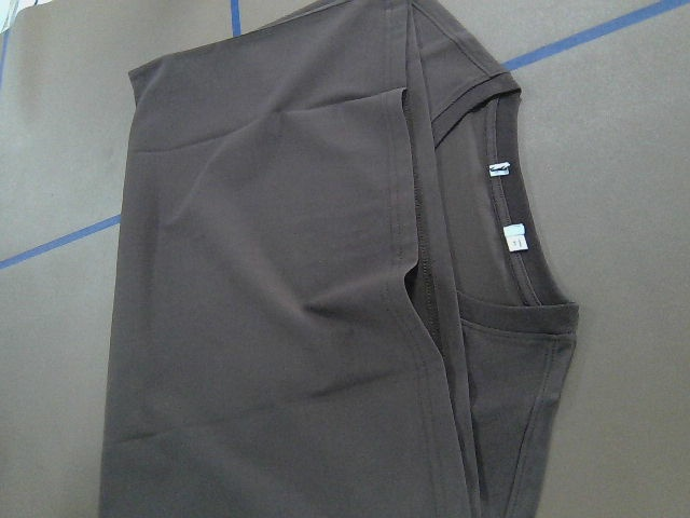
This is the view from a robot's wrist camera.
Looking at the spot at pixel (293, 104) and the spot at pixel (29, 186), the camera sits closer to the spot at pixel (293, 104).
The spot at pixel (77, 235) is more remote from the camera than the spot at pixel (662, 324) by 0.24 m.
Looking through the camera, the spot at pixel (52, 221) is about 0.56 m away.
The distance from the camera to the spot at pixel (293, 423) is 0.37 m.
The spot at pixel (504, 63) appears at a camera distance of 0.39 m.
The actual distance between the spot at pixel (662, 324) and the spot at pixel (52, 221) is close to 0.58 m.
